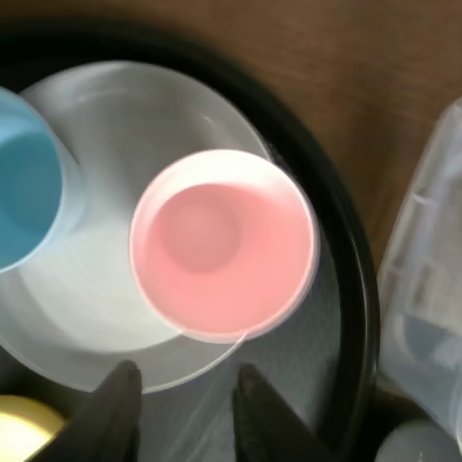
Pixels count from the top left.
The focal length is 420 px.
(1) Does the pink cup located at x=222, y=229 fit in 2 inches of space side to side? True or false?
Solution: false
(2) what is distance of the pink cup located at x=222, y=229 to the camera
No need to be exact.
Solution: About 25 centimeters.
